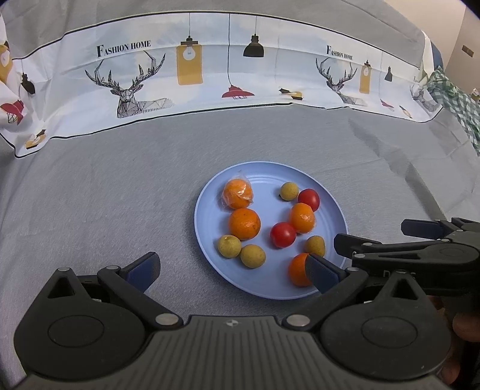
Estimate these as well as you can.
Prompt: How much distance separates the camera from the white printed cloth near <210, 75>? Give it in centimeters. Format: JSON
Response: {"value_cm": 49.5}

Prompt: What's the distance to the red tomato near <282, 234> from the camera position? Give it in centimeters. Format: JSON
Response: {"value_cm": 25.7}

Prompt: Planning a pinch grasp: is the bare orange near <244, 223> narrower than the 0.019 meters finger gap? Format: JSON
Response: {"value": false}

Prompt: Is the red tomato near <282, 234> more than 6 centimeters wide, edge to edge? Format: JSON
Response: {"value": false}

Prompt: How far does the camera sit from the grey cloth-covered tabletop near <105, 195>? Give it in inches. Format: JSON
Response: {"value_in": 11.1}

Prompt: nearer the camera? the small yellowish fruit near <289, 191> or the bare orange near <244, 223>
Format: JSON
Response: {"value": "bare orange"}

